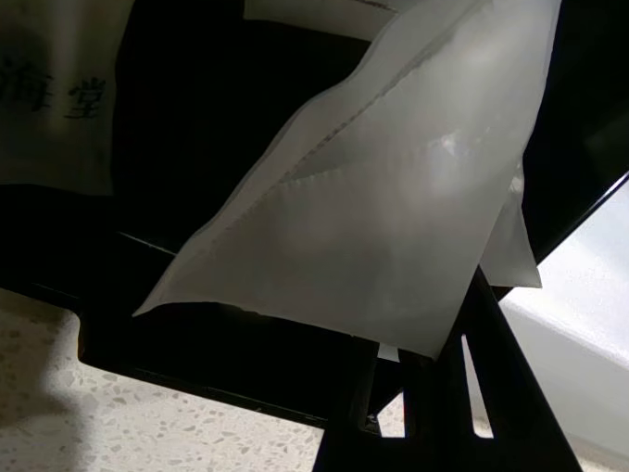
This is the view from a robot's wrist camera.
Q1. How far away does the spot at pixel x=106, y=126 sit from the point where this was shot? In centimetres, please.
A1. 12.9 cm

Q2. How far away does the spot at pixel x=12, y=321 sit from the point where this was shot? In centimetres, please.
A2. 18.5 cm

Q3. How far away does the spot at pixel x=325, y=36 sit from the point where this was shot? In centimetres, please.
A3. 12.5 cm

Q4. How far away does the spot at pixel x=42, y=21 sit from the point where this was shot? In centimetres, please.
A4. 11.2 cm

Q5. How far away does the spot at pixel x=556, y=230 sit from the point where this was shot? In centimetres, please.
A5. 13.8 cm

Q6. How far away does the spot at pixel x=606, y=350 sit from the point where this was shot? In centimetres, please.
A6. 46.6 cm

